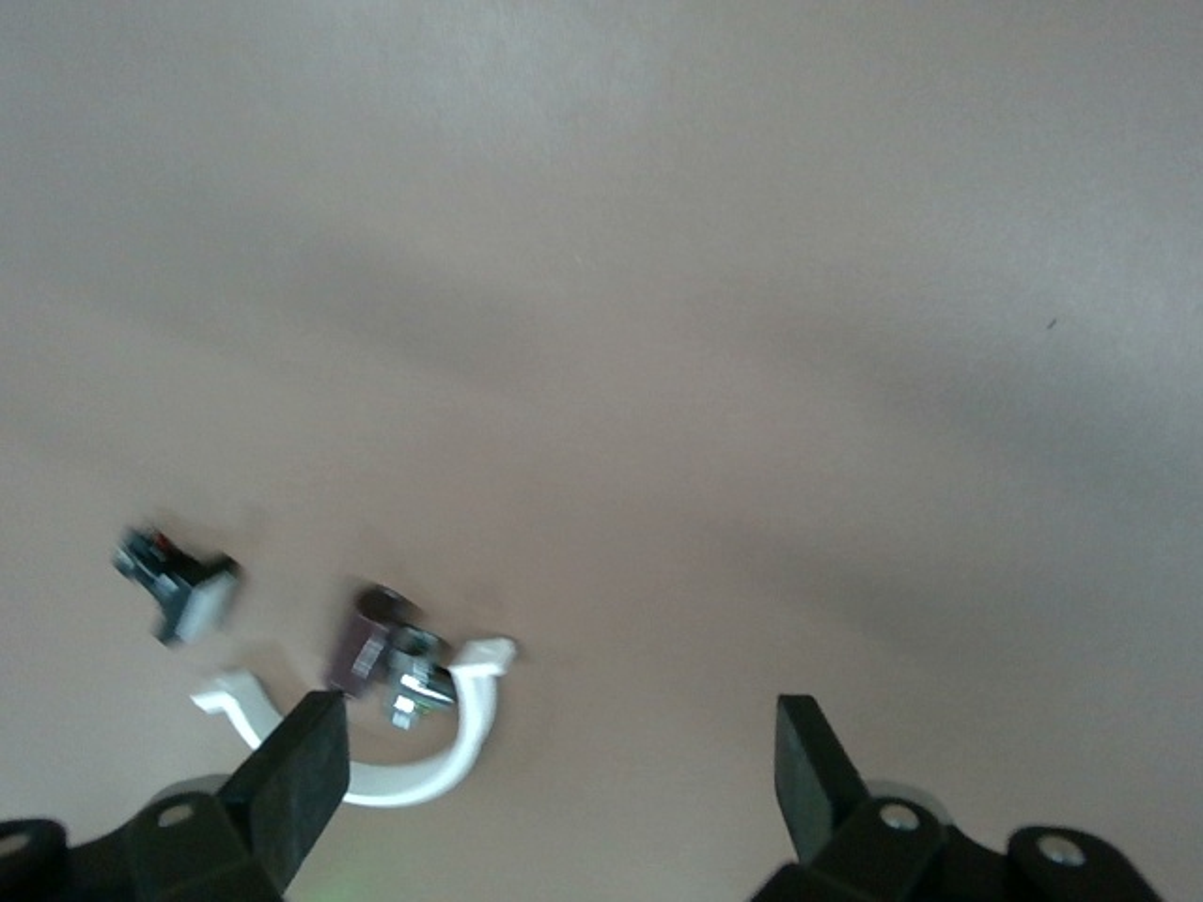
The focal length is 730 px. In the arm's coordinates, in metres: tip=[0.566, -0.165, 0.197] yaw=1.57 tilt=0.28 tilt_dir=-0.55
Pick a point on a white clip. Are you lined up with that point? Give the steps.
White clip: at (470, 722)
Going straight down, the gripper lands at: (646, 456)
Error right in the picture ≈ -0.096 m
Error up in the picture ≈ -0.153 m
Picture right, in the arm's axes = (cos(yaw), sin(yaw)) = (cos(1.57), sin(1.57)) = (0.001, 1.000)
Picture up, in the arm's axes = (-sin(yaw), cos(yaw)) = (-1.000, 0.001)
Move = error right × picture right + error up × picture up = -0.096 × (0.001, 1.000) + (-0.153) × (-1.000, 0.001) = (0.153, -0.096) m
Goal = tip + move = (0.566, -0.165) + (0.153, -0.096) = (0.719, -0.261) m
Distance to move = √(0.153² + (-0.096)²) = 0.181 m
Lined up (within 0.02 m)? 0.181 ≥ 0.02, so no
